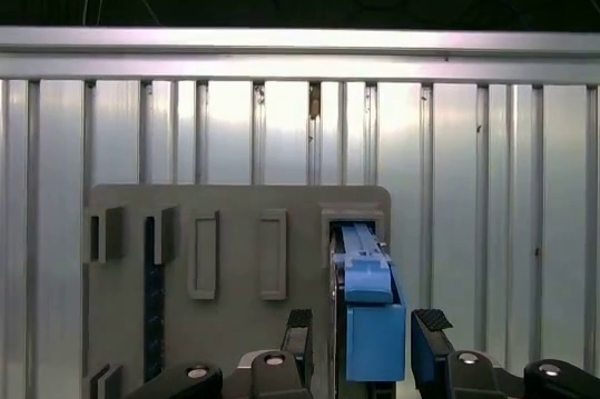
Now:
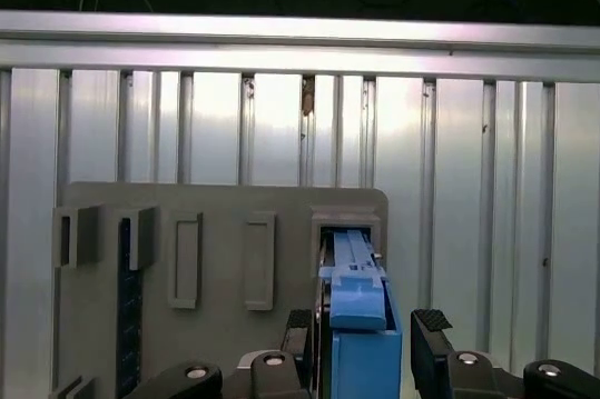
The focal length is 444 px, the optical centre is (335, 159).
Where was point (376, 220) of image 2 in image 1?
[380, 215]
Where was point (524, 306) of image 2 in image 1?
[518, 292]
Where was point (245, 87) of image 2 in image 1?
[256, 94]
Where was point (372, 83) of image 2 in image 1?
[374, 89]
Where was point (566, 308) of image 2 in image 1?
[557, 294]
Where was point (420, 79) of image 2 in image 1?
[418, 84]
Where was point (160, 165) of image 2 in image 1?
[179, 167]
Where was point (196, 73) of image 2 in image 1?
[210, 82]
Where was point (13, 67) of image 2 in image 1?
[41, 79]
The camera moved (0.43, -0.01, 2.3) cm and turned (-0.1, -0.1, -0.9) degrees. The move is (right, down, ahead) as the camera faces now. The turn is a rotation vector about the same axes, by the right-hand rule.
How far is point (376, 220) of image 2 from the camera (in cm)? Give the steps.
In image 1: (380, 215)
Lens distortion: small
Without the rotation = (380, 215) rotated by (0.1, 0.1, 0.9) degrees = (380, 215)
Parallax in y = 215 − 220 = -5 px, too small to triangulate
Depth ≈ 25.5 cm
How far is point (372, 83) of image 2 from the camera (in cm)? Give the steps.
In image 1: (374, 89)
Lens distortion: small
Without the rotation = (374, 89) rotated by (0.1, 0.1, 0.9) degrees = (376, 89)
Parallax in y = 89 − 83 = 6 px, too small to triangulate
Depth ≈ 29.3 cm
